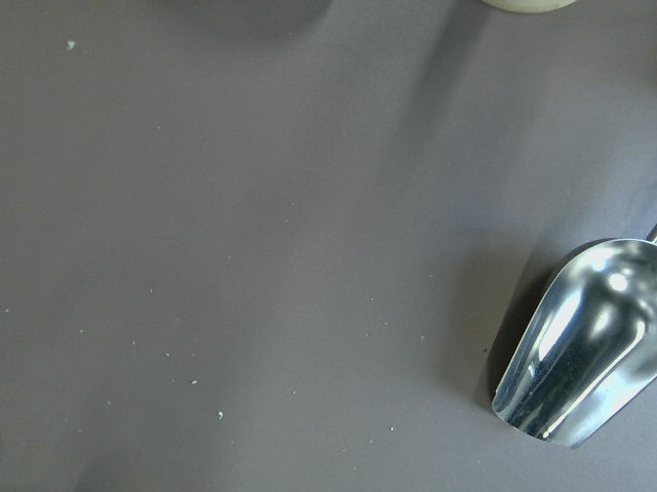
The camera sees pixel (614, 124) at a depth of 34.5 cm.
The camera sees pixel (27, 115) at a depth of 30.0 cm.
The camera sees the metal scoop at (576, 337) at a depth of 31.7 cm.
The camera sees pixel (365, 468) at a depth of 31.7 cm.
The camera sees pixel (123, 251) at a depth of 30.4 cm.
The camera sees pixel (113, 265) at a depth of 30.3 cm.
